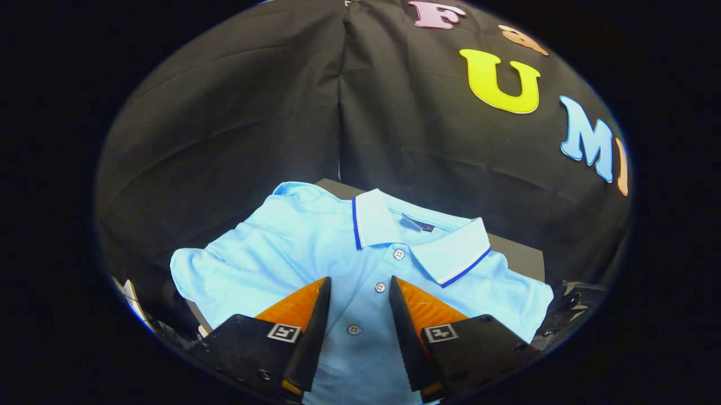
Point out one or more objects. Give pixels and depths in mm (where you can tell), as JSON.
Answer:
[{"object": "light blue polo shirt", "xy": [315, 247], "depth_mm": 178}, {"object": "dark table", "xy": [521, 255]}]

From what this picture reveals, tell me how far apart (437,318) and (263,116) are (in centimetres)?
68.5

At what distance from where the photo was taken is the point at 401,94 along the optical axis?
0.55m

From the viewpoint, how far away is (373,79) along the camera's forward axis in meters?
0.53

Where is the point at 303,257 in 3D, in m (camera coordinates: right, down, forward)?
(-0.061, 0.053, 0.169)

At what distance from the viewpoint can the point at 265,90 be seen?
1.346 ft

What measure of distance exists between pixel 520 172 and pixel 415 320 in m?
0.73

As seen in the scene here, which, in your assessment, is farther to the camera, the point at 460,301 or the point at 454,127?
the point at 454,127

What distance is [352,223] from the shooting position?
0.21 m

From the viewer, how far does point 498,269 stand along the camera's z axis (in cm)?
14.2

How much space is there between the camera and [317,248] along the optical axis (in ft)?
0.58

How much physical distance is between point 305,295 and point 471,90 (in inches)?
30.46

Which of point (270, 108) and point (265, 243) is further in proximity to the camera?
point (270, 108)

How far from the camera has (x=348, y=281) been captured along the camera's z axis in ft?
0.47

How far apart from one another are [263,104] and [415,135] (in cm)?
56.4

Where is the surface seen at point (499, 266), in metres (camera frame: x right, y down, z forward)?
(0.137, 0.066, 0.145)

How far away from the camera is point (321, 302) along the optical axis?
102mm

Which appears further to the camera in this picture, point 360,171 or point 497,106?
point 360,171
